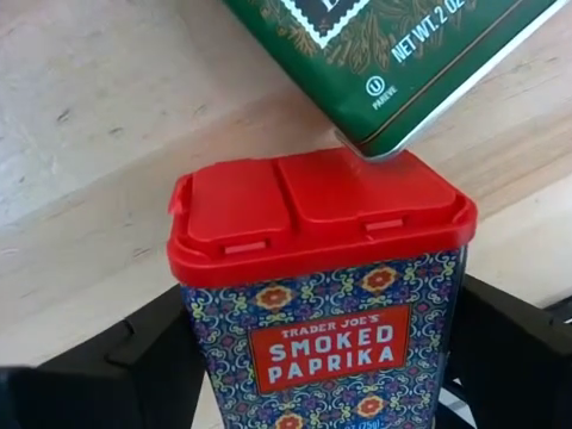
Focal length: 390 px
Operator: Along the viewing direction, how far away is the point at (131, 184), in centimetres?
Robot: 10.6 cm
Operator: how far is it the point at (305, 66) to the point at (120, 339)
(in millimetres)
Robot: 60 mm
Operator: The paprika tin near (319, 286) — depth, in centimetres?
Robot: 7.5 cm
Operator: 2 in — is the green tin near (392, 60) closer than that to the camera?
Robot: No
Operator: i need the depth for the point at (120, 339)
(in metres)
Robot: 0.067 m
